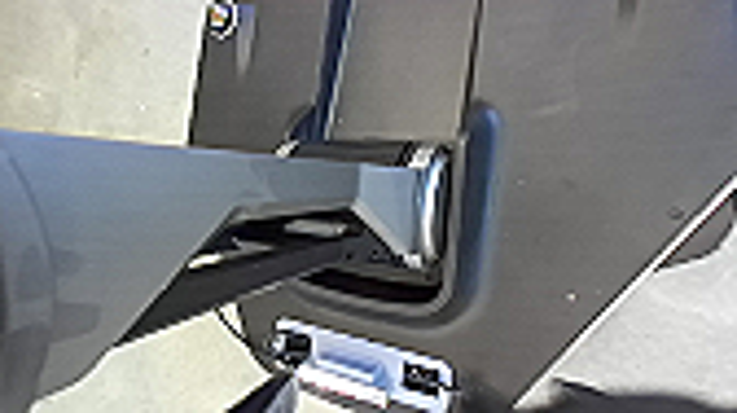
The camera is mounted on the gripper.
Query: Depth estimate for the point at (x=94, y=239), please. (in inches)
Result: 4.6 inches
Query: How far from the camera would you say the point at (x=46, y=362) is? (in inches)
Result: 4.6 inches
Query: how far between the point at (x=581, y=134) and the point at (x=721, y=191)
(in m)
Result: 0.113 metres
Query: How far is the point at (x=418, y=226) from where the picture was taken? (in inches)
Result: 13.3 inches
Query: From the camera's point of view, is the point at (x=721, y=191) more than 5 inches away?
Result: yes
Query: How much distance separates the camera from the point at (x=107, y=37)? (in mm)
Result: 1089 millimetres
